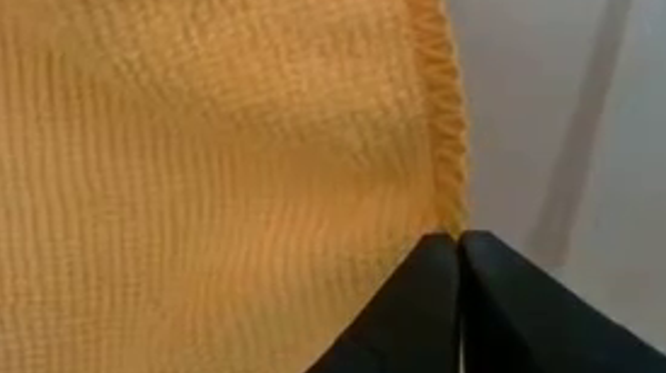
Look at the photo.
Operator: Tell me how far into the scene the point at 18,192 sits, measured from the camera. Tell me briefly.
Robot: From the lens, the point at 18,192 is about 0.127 m away.
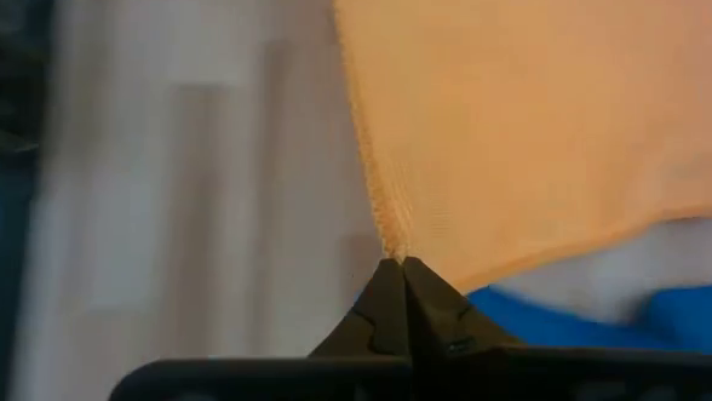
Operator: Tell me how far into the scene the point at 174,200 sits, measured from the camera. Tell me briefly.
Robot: From the lens, the point at 174,200 is about 0.190 m away.
